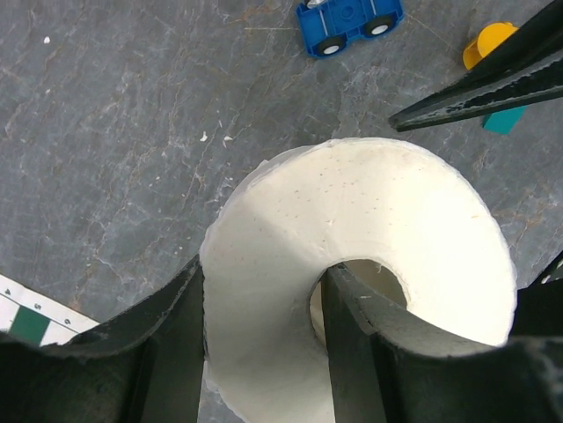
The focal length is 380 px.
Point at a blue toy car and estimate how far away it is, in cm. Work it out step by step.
Pixel: (336, 21)
Endpoints: (300, 29), (392, 29)
Size in the image = 392 − 300 = 92 px
Real size ≈ 8.9 cm
Distance = focal length × real size / size in the image = 380 × 8.9 / 92 = 36.8 cm
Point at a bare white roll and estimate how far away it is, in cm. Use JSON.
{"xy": [354, 198], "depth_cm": 12.2}
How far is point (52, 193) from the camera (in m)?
0.409
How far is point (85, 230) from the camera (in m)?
0.408
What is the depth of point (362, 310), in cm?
8.9
